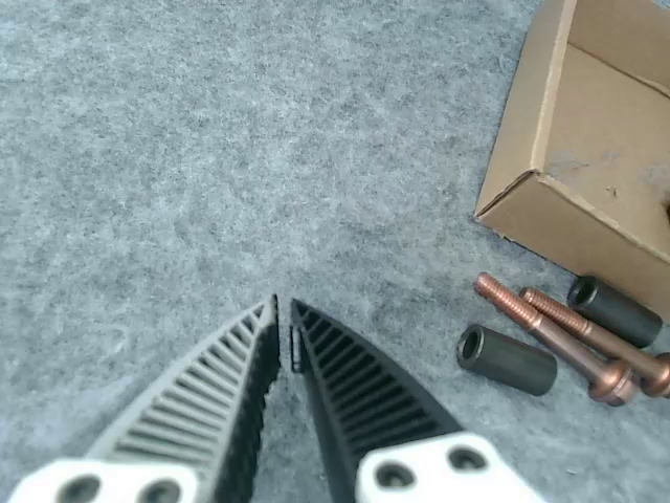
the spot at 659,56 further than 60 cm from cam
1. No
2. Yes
1

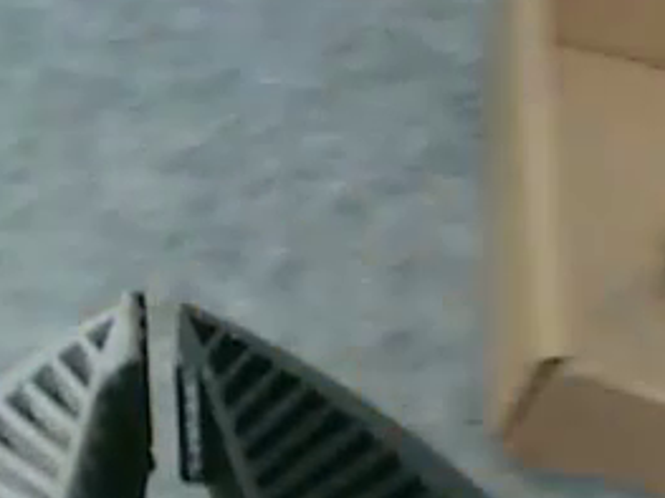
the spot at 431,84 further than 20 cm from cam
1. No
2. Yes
2

